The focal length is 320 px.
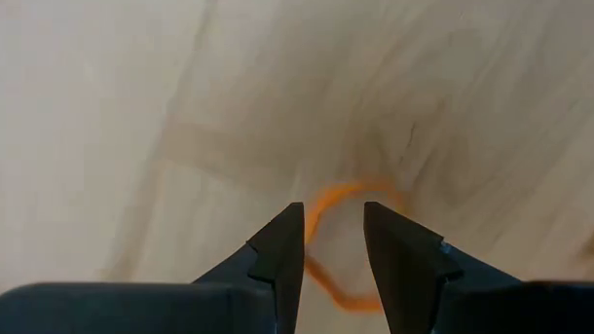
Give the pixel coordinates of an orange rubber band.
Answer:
(342, 243)

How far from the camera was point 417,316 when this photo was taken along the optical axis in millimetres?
67

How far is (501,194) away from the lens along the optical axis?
0.125 metres

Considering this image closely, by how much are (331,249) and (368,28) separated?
0.088 metres

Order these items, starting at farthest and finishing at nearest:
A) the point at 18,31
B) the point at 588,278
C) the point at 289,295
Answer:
1. the point at 588,278
2. the point at 18,31
3. the point at 289,295

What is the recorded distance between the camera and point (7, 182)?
13.1cm

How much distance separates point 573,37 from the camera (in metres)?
0.104

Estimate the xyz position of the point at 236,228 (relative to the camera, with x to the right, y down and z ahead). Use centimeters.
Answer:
(-2.6, 2.6, 13.4)

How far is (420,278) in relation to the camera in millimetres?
65

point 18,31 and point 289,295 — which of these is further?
point 18,31

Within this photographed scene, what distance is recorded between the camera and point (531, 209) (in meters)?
0.126

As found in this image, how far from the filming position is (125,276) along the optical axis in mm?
145

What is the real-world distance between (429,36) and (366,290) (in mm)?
108

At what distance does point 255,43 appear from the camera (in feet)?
0.357

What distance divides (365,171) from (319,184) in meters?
0.019

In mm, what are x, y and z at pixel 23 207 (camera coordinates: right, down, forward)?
(-115, 17, 134)

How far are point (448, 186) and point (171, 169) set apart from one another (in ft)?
0.362

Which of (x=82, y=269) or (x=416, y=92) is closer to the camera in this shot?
(x=416, y=92)
